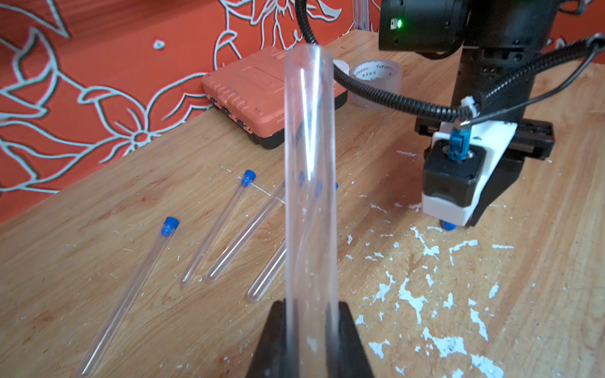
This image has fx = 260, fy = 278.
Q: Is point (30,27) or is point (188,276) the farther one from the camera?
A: The more distant is point (30,27).
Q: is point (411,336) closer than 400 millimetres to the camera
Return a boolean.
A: True
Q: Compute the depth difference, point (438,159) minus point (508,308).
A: -30 millimetres.
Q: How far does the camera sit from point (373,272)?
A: Approximately 259 millimetres.
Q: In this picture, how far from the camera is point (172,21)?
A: I'd estimate 488 millimetres.
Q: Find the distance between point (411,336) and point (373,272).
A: My estimate is 59 millimetres.
